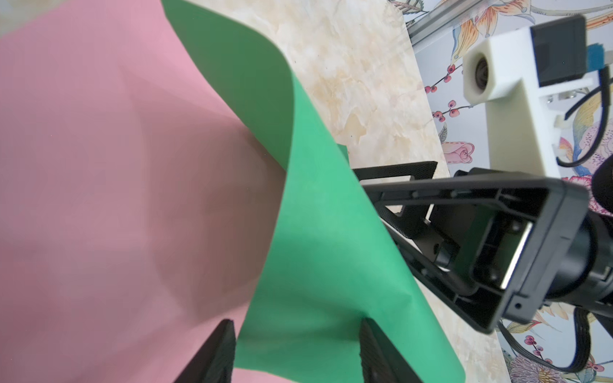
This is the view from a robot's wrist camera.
Which is the closer of the two, the spot at pixel (137, 129) or the spot at pixel (354, 70)?
=> the spot at pixel (137, 129)
Does the spot at pixel (295, 20) fall at a range of less than 12 centimeters from the camera? Answer yes or no.
=> no
Is it the spot at pixel (570, 42) or the spot at pixel (426, 80) that's closer to the camera?
=> the spot at pixel (570, 42)
For this image, determine the depth of the spot at pixel (536, 42).
=> 12.8 centimeters
distance the spot at pixel (295, 20) and the spot at pixel (536, 42)
=> 17.8 centimeters
